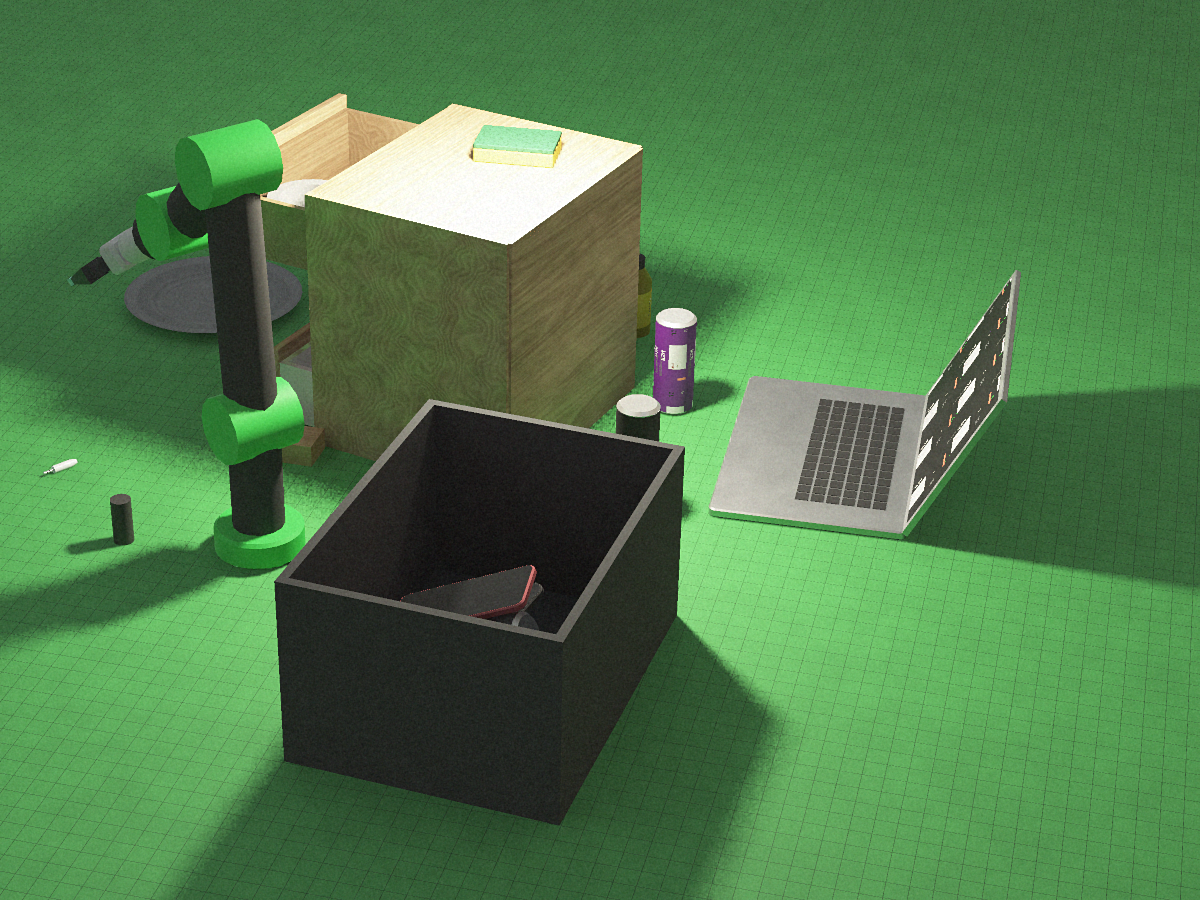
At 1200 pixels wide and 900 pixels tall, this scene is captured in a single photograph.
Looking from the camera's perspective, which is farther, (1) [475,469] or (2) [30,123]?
(2) [30,123]

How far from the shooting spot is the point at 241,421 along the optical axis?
2.615 meters

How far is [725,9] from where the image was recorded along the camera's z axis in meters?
4.445

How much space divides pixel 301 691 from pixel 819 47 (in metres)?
2.277

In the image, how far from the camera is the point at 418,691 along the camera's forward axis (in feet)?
7.526

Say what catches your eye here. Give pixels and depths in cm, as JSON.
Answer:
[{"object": "laptop", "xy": [864, 440], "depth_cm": 298.1}, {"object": "phone", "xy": [480, 594], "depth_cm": 237.0}]

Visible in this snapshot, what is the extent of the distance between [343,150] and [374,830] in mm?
1143

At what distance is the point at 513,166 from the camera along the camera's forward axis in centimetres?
288.7

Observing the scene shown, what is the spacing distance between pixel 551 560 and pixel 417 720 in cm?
39.2

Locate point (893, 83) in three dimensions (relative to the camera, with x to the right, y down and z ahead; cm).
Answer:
(51.9, -64.8, 412.4)

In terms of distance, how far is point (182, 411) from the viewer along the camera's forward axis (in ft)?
9.945

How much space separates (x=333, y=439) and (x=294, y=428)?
0.964 ft

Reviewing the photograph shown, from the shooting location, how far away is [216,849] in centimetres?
227.3

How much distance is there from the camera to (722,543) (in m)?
2.782

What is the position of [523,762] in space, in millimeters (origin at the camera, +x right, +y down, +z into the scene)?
(-75, 307, 2293)

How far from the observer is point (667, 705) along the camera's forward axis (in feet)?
8.189

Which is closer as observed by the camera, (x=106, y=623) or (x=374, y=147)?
(x=106, y=623)

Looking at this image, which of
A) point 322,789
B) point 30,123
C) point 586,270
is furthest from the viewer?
point 30,123
